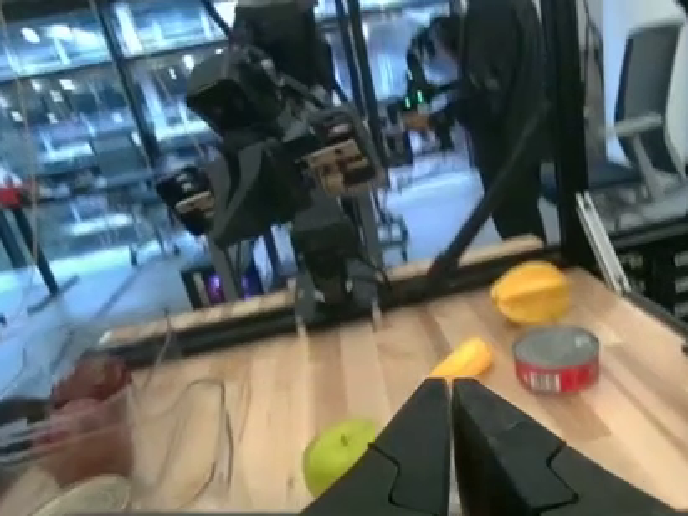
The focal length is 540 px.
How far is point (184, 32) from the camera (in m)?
3.975
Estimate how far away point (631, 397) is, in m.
0.498
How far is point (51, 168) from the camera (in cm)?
409.6
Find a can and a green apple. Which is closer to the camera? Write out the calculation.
Can: pixel (556, 350), depth ≈ 53.3 cm
Green apple: pixel (337, 449), depth ≈ 40.5 cm
Comparison: 40.5 < 53.3
Closer: green apple
